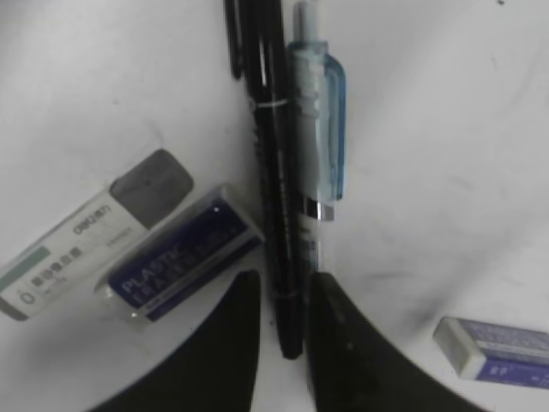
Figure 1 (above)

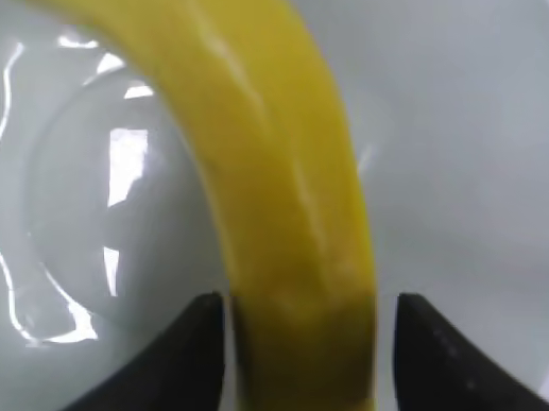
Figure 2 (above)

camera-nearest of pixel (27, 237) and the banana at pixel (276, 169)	the banana at pixel (276, 169)
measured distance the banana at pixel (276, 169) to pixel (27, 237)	10.0 centimeters
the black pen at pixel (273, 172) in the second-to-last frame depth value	11.5 centimeters
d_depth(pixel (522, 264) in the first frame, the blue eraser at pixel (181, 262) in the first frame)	2.7 centimeters
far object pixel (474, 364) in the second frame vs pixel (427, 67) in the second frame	pixel (427, 67) in the second frame
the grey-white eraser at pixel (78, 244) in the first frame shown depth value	11.7 centimeters
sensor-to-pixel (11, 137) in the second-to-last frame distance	11.4 centimeters
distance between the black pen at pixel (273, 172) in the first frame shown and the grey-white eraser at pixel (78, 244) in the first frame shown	5.7 centimeters
